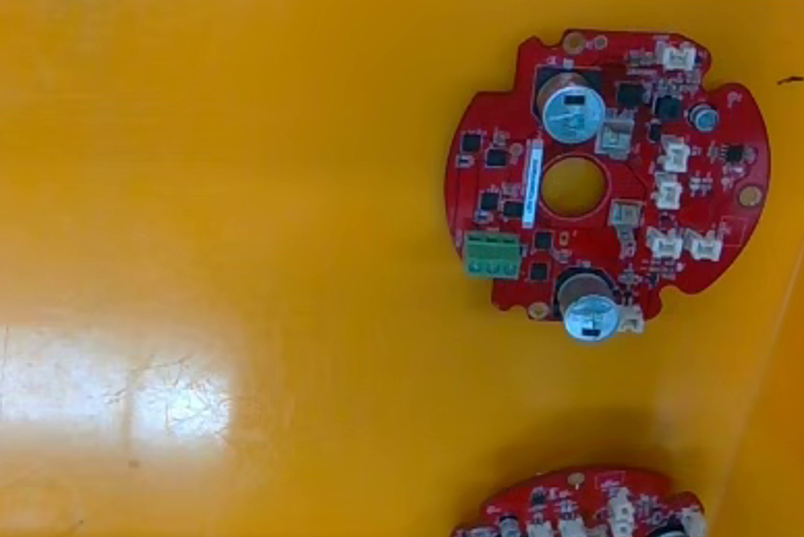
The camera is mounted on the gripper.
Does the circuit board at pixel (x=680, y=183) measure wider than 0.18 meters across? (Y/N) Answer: N
